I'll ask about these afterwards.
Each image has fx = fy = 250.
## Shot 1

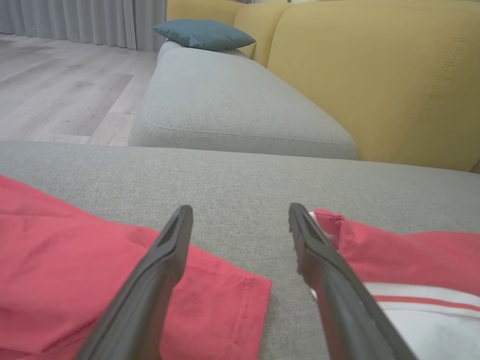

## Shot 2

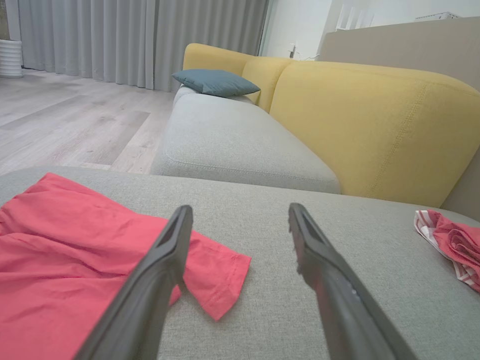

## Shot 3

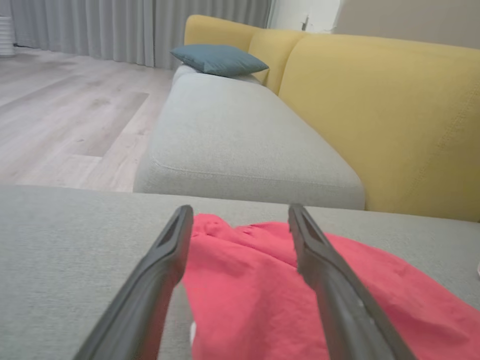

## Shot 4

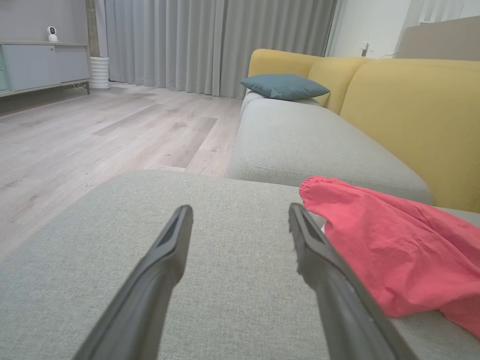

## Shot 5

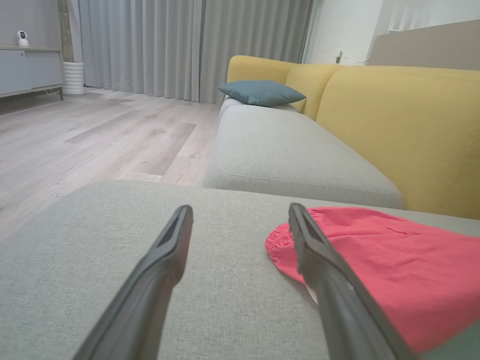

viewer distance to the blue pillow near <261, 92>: 166.4cm.
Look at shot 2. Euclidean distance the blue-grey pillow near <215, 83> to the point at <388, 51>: 99.1cm.
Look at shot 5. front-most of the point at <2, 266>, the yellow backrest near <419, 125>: The point at <2, 266>.
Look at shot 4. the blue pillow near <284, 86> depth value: 164.3cm.
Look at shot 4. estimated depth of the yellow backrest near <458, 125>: 65.6cm.
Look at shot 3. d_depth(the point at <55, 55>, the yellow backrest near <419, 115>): 226.7cm.
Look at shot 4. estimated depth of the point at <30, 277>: 23.4cm.
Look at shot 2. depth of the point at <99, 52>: 319.0cm.
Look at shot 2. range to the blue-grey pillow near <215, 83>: 164.1cm.
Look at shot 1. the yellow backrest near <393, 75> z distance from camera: 58.4cm.
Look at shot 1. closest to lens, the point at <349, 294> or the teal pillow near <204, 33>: The point at <349, 294>.
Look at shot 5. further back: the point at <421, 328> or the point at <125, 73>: The point at <125, 73>.
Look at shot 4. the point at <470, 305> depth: 20.9cm.
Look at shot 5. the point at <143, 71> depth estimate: 348.4cm.
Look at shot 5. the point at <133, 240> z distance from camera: 30.3cm.
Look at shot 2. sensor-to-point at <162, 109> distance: 255.3cm.
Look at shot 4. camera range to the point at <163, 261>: 7.7cm.
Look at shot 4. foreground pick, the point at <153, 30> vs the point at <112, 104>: The point at <112, 104>.
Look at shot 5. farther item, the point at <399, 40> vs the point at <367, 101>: The point at <399, 40>.
